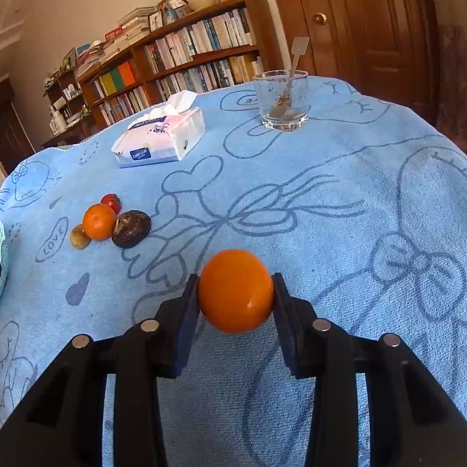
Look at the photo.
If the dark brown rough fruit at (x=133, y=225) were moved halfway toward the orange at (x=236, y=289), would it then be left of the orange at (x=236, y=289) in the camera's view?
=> Yes.
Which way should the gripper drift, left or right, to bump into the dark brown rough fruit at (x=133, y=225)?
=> Left.
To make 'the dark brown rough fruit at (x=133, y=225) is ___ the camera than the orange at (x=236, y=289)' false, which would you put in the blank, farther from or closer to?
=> Closer to.
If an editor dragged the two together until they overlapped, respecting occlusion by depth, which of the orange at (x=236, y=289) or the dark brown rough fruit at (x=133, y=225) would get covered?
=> The dark brown rough fruit.
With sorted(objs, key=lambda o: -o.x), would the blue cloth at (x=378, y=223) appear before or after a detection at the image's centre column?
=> Before.
